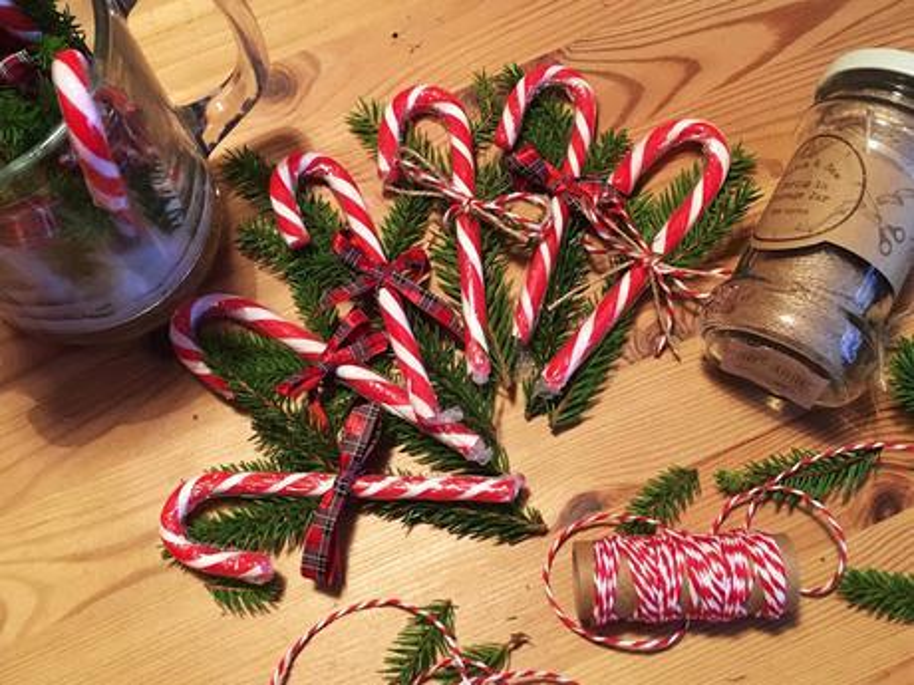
Ignore everything else; how wide is the fir sprig seen at [805, 479]?
My estimate is 1.7 centimeters.

What is the length of the red ribbon bow seen at [338, 495] at its widest or tallest, whichever is longer?
That's around 6.5 centimeters.

Camera-to-fir sprig seen at [805, 479] range?
53.1 centimeters, roughly.

